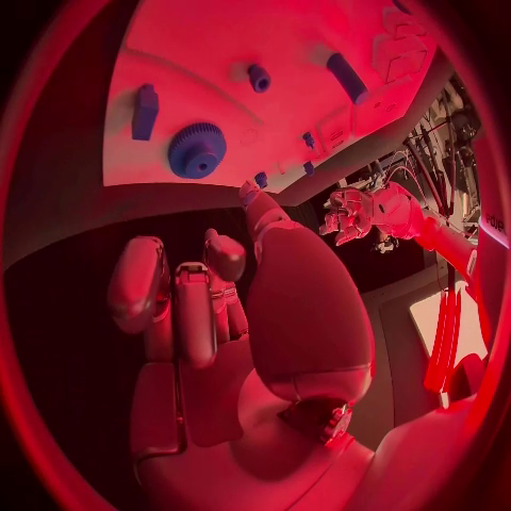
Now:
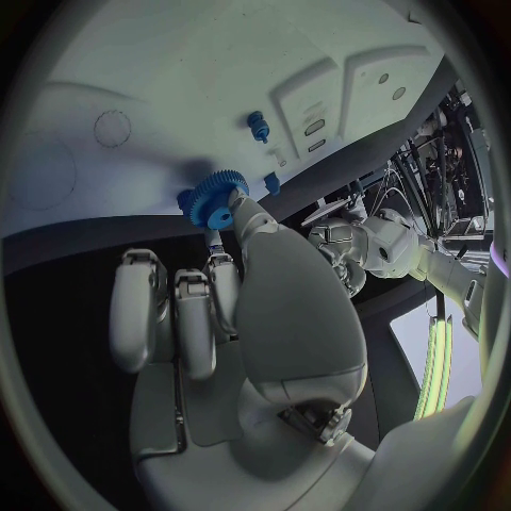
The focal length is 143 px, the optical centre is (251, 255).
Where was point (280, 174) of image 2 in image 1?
[314, 161]
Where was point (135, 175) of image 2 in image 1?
[244, 159]
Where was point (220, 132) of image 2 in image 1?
[290, 141]
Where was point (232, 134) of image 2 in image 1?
[295, 142]
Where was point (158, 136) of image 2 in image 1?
[264, 142]
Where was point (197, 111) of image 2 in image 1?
[285, 132]
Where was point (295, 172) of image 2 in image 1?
[324, 160]
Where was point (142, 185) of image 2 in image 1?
[243, 166]
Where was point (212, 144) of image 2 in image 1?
[285, 147]
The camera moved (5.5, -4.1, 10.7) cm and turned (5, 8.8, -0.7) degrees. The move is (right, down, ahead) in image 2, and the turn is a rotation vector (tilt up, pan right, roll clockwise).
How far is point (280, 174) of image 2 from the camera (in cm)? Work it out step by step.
Same point in image 1: (314, 161)
Lens distortion: too large to triangulate
Estimated depth ≈ 20.6 cm
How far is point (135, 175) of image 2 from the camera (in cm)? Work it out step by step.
Same point in image 1: (244, 159)
Lens distortion: too large to triangulate
Estimated depth ≈ 8.5 cm
